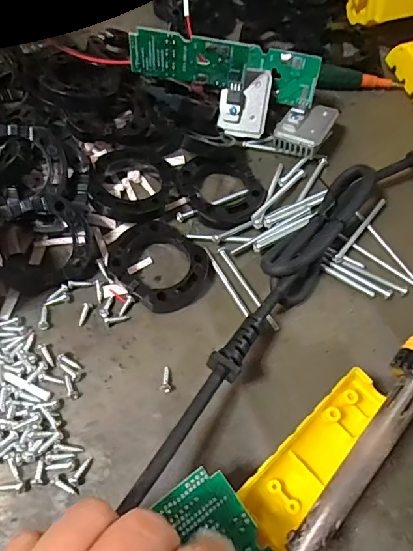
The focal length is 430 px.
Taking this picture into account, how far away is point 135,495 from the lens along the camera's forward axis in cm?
17.7

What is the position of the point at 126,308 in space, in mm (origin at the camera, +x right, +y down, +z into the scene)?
(-46, 19, 253)

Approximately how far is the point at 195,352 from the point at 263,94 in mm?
185

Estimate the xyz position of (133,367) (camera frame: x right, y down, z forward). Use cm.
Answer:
(-4.0, 5.1, 24.0)

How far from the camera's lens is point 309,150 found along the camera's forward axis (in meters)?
0.297

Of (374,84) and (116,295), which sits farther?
(374,84)

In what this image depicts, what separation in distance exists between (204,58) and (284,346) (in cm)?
19.2

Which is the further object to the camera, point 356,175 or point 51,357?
point 356,175

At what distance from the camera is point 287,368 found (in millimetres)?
245

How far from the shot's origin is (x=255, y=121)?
0.310 metres

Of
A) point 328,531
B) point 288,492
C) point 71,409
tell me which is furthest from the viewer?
point 71,409

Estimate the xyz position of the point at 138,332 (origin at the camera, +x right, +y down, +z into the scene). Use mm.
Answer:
(-39, 33, 249)

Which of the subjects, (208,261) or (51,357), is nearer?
(51,357)

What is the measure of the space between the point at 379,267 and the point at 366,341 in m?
0.051

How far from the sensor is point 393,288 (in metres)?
0.269

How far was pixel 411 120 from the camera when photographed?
345mm

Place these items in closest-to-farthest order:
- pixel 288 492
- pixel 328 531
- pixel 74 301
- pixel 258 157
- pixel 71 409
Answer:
pixel 328 531 → pixel 288 492 → pixel 71 409 → pixel 74 301 → pixel 258 157

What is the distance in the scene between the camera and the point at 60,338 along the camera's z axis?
24.5 cm

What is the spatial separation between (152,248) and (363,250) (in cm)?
13.6

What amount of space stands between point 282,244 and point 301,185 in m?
0.064

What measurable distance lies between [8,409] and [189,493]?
104mm

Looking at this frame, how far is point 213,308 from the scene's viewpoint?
25.9 centimetres

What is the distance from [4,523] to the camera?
20.3 cm
